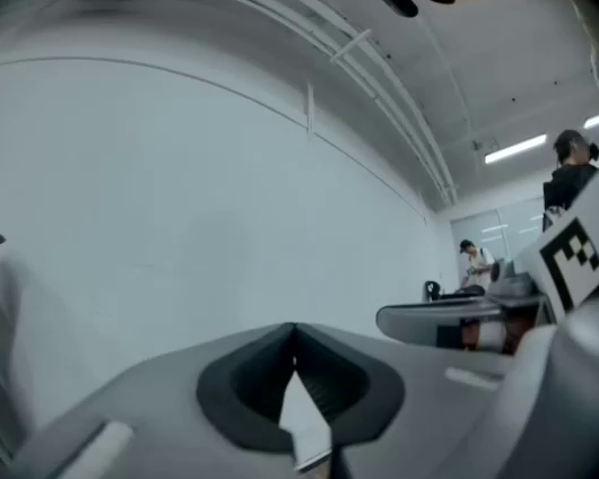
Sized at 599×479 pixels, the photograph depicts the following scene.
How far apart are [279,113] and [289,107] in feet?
0.428

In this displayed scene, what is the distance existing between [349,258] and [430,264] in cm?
205.2

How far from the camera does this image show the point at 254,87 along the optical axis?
0.857 metres

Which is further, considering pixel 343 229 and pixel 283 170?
pixel 343 229

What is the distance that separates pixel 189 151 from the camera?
0.576 m

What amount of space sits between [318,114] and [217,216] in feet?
4.126

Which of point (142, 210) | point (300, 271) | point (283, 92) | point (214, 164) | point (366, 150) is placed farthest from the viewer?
point (366, 150)

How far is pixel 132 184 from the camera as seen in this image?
429mm

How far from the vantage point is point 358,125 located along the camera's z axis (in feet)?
5.645

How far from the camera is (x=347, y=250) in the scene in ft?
3.426

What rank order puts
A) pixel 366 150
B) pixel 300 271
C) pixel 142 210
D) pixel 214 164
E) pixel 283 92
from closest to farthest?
pixel 142 210
pixel 214 164
pixel 300 271
pixel 283 92
pixel 366 150

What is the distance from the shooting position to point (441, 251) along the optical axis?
2.975 meters

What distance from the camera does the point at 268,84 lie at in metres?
0.939

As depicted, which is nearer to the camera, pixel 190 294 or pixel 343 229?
pixel 190 294

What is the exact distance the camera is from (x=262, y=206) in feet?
2.431

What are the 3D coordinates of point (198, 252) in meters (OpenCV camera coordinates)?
(-0.359, 0.046, 0.543)

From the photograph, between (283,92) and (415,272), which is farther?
(415,272)

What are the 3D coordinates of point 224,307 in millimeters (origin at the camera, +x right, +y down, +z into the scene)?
(-272, 252, 559)

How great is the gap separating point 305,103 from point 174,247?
1352mm

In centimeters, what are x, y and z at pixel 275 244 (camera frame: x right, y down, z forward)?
(-10.7, 2.2, 74.2)

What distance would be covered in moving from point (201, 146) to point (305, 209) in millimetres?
588

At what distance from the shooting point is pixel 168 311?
44.3cm

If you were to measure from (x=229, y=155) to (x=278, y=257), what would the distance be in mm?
516
